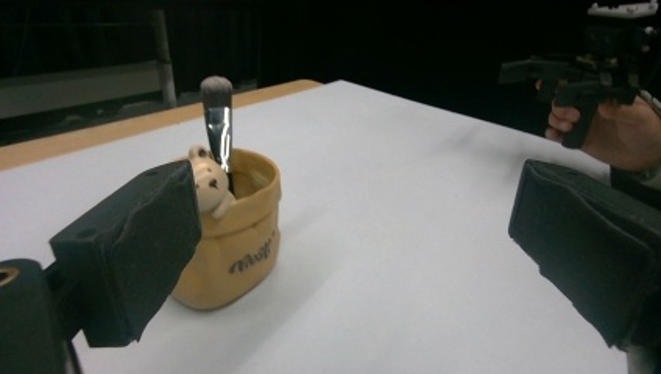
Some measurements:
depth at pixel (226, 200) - 18.0 cm
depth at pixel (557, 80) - 42.0 cm
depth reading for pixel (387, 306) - 23.4 cm
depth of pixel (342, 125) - 51.7 cm
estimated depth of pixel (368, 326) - 21.9 cm
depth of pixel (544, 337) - 22.6 cm
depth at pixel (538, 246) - 8.0 cm
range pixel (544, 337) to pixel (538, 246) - 19.5 cm
